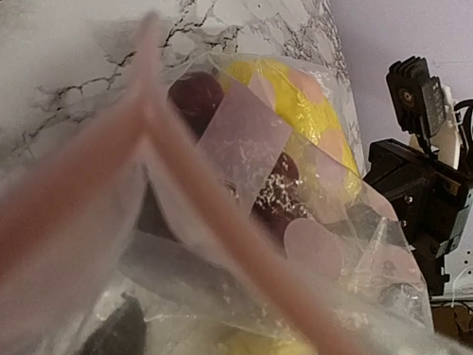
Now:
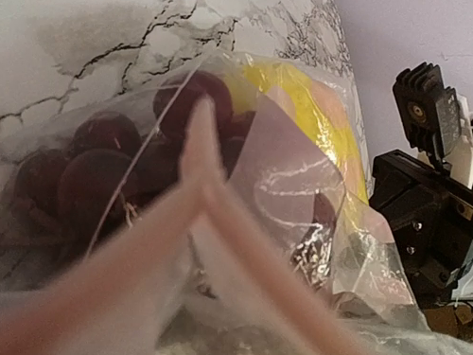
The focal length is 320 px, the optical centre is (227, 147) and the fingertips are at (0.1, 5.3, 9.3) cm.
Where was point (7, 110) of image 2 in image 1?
[72, 83]
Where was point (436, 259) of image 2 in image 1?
[427, 233]
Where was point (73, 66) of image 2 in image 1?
[117, 57]
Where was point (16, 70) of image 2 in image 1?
[78, 56]
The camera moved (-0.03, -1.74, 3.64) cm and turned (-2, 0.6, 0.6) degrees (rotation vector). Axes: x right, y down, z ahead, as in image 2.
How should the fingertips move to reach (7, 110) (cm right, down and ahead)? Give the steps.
In image 1: (72, 83)
Lens distortion: too large to triangulate
Depth by eye: about 7.4 cm
Right of the camera: about -6.1 cm
Down from the camera: about -1.0 cm
Offset = (right, down, depth) - fingertips = (-6.1, -1.0, 7.4) - (0.1, 5.3, 9.3) = (-6.2, -6.3, -1.9) cm
Between the fingers? no
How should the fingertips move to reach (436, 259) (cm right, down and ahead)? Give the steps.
In image 1: (427, 233)
Lens distortion: too large to triangulate
Depth by eye: about 17.9 cm
Right of the camera: about 14.5 cm
Down from the camera: about 7.8 cm
Offset = (right, down, depth) - fingertips = (14.5, 7.8, 17.9) - (0.1, 5.3, 9.3) = (14.4, 2.5, 8.6) cm
Between the fingers? no
